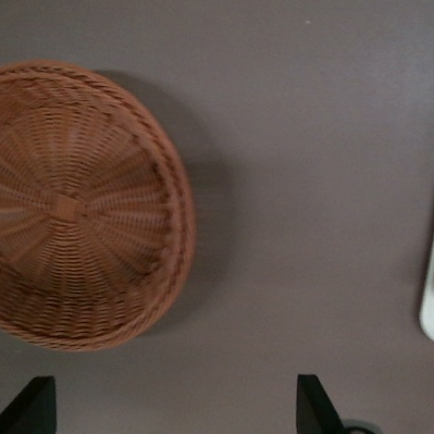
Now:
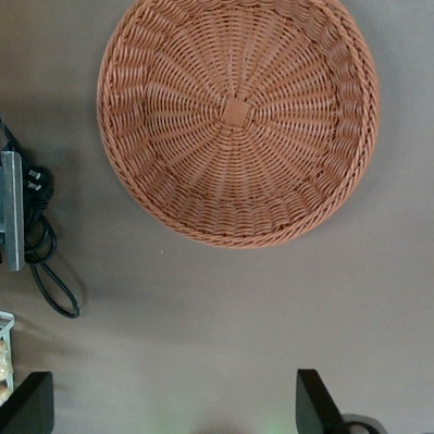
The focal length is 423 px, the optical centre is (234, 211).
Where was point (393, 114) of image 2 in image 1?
[228, 204]
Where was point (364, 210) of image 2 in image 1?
[215, 303]
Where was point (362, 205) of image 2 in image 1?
[212, 298]
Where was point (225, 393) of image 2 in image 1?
out of view
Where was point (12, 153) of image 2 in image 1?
out of view
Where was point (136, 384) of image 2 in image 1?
out of view
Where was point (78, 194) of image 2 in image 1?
out of view
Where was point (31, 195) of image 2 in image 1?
out of view
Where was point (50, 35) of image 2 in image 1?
out of view
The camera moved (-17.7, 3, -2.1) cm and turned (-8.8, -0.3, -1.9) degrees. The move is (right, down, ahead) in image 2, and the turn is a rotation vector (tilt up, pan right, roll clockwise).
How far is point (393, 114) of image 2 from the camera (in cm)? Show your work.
Match in image 1: (228, 204)
Lens distortion: small
Corrected for the turn = (228, 204) rotated by (8.8, 0.3, 1.9) degrees = (231, 138)
Parallax in x = 231 - 393 = -162 px
Pixels from centre = 231 - 234 = -3 px
Depth = (focal length · move right - pixels from centre · move ahead) / parallax = (423 · (-17.7) - (-3) · (-2.1)) / (-162) = (-7487.1 - 6.3) / (-162) = -7493.4 / (-162) = 46.3 cm
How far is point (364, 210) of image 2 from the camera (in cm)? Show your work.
Match in image 1: (215, 303)
Lens distortion: small
Corrected for the turn = (215, 303) rotated by (8.8, 0.3, 1.9) degrees = (216, 236)
Parallax in x = 216 - 364 = -148 px
Pixels from centre = 216 - 234 = -18 px
Depth = (focal length · move right - pixels from centre · move ahead) / parallax = (423 · (-17.7) - (-18) · (-2.1)) / (-148) = (-7487.1 - 37.8) / (-148) = -7524.9 / (-148) = 50.8 cm
